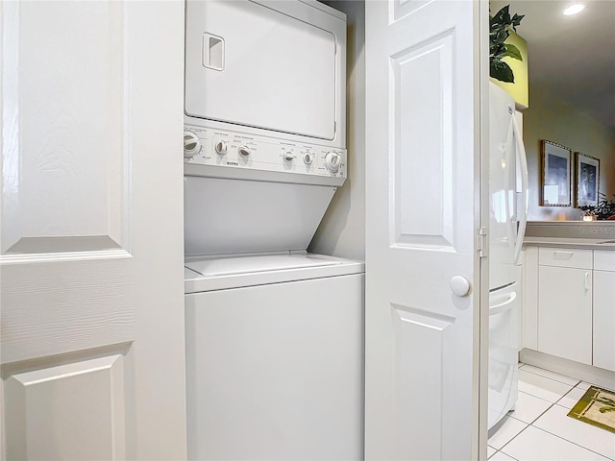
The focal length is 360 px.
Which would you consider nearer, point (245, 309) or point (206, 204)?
point (245, 309)

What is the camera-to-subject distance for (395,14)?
4.19 feet

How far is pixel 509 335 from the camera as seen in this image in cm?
200

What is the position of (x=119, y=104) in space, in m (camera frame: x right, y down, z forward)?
(-0.45, -0.30, 0.85)

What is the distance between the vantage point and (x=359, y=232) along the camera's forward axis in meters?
1.57

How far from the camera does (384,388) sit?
134 centimetres

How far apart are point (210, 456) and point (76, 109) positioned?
1.03m

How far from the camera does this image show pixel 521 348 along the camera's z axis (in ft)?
9.47

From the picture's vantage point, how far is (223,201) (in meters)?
1.39

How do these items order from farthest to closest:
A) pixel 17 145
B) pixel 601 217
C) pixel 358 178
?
pixel 601 217 > pixel 358 178 > pixel 17 145

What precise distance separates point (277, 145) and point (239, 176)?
0.19m

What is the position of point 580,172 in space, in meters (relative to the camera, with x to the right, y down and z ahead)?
(2.94, -0.63, 3.82)

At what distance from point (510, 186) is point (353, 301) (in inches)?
45.7

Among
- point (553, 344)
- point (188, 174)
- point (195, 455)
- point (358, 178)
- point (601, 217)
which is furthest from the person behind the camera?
point (601, 217)

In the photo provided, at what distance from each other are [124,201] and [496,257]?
1727 millimetres

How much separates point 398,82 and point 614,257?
89.1 inches

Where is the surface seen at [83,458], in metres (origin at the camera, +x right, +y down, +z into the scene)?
(-0.52, 0.53, 0.82)

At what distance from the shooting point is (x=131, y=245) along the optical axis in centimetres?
86

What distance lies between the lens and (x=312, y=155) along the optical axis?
1.48 meters

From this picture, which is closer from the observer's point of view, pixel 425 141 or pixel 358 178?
pixel 425 141

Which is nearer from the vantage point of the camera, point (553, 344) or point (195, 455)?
point (195, 455)

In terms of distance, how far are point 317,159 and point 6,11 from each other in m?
1.02

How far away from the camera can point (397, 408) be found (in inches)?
50.9
